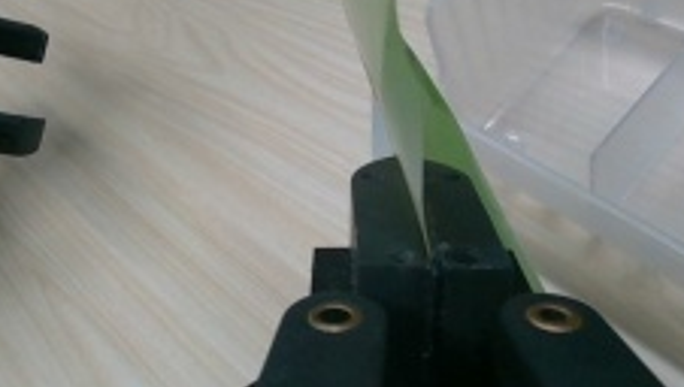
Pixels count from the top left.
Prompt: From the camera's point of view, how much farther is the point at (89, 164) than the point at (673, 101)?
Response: approximately 15.2 centimeters

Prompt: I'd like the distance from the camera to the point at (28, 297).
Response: approximately 38.8 centimeters

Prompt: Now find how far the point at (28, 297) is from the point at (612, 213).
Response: approximately 32.3 centimeters

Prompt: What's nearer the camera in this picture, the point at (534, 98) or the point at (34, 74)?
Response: the point at (534, 98)

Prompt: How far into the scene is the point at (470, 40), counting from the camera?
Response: approximately 30.7 centimeters

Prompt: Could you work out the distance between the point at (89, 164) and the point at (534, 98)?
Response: approximately 28.2 centimeters

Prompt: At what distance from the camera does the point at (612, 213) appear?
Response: approximately 25.2 centimeters

